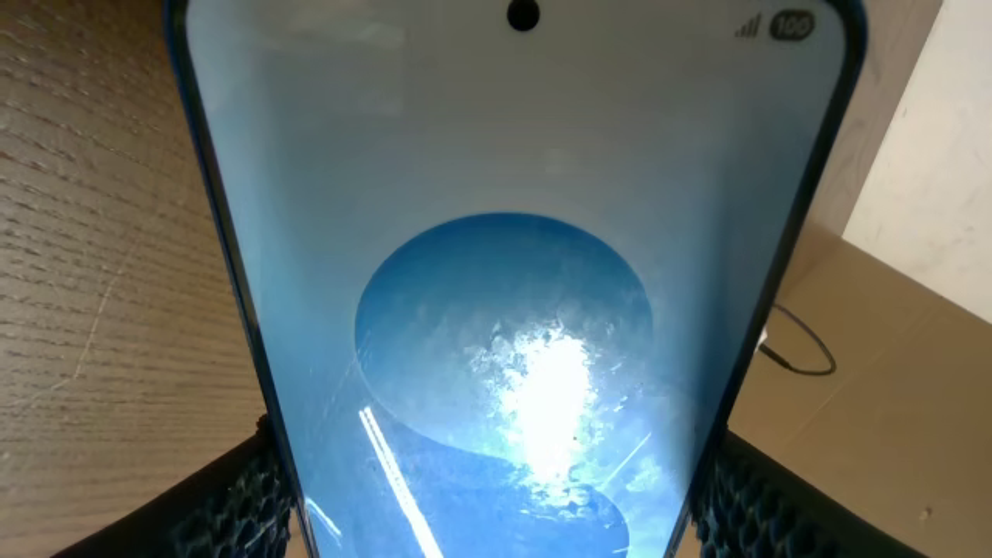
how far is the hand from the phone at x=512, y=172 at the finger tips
About 54 mm.
